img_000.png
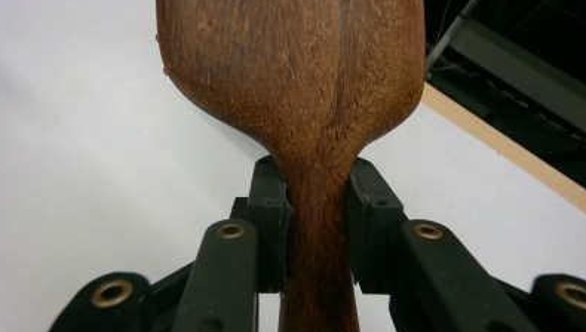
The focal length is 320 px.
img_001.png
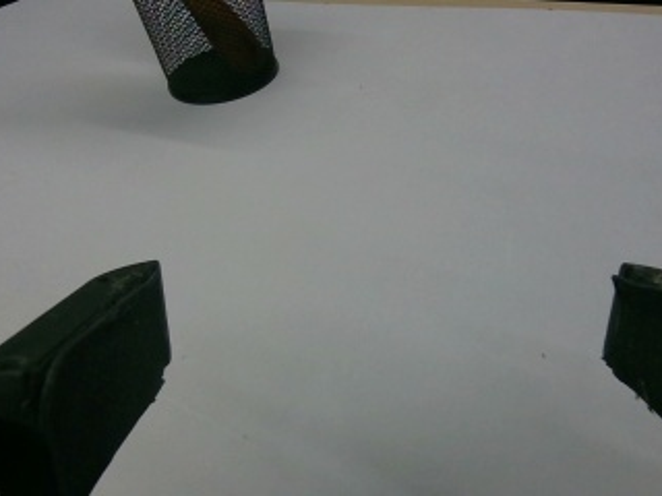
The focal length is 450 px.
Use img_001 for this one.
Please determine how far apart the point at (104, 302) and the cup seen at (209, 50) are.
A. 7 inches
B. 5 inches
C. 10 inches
C.
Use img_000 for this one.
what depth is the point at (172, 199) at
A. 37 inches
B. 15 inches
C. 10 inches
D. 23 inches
C.
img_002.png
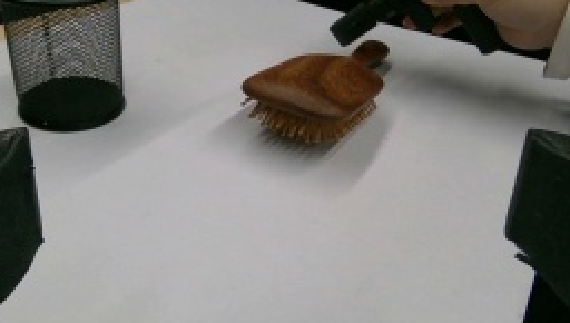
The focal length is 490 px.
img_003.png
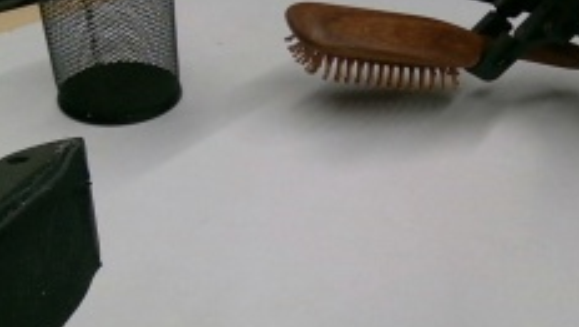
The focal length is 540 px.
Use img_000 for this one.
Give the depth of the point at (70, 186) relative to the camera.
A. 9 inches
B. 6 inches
A.
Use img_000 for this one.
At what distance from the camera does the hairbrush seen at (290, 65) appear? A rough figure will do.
3 inches
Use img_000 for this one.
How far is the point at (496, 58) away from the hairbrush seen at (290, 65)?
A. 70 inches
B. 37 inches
A.
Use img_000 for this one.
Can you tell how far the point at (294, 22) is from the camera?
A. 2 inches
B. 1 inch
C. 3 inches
C.
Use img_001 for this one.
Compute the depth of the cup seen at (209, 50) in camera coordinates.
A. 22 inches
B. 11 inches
B.
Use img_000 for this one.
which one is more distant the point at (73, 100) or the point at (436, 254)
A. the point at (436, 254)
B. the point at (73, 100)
B.
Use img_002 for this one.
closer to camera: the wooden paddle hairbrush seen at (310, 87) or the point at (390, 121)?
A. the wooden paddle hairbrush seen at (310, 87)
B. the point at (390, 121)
A.
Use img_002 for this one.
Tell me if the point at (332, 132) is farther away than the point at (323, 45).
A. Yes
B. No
B.
